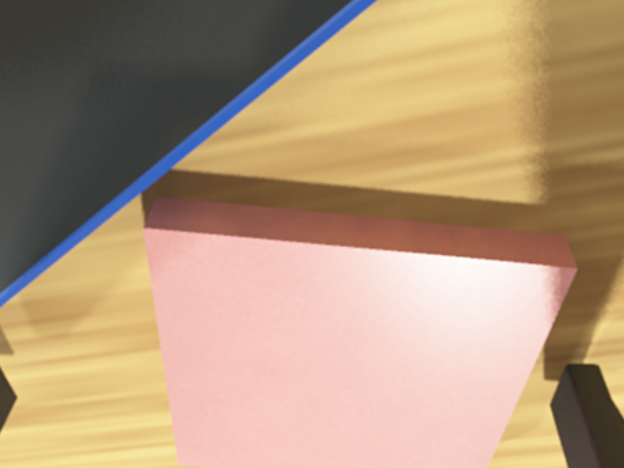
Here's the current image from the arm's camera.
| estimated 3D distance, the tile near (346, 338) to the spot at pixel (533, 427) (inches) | 2.0 |
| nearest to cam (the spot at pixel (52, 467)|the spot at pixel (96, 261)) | spot at pixel (96, 261) |
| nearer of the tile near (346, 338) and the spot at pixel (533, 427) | tile near (346, 338) |
